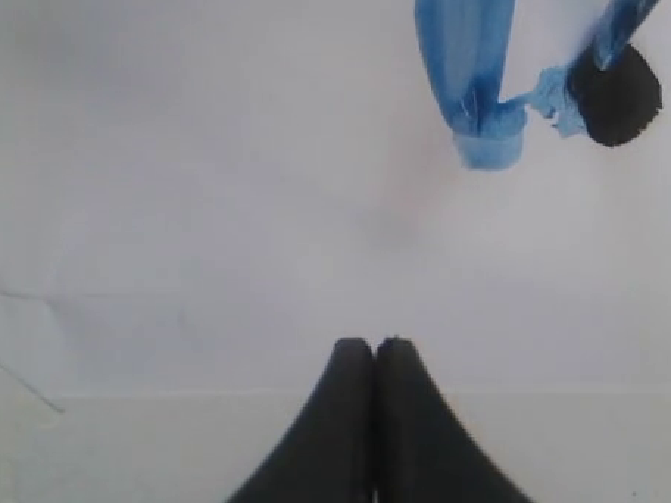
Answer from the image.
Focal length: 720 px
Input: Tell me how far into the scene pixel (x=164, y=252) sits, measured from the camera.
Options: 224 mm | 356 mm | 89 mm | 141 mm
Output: 141 mm
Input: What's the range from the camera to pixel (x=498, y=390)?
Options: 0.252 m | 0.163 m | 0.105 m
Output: 0.163 m
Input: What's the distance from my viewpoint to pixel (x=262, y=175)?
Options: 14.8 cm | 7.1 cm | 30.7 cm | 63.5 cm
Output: 14.8 cm
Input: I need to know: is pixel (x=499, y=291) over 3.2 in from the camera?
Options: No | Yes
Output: Yes
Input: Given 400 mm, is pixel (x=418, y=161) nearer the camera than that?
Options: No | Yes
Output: Yes
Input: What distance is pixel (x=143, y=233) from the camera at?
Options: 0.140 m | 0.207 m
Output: 0.140 m
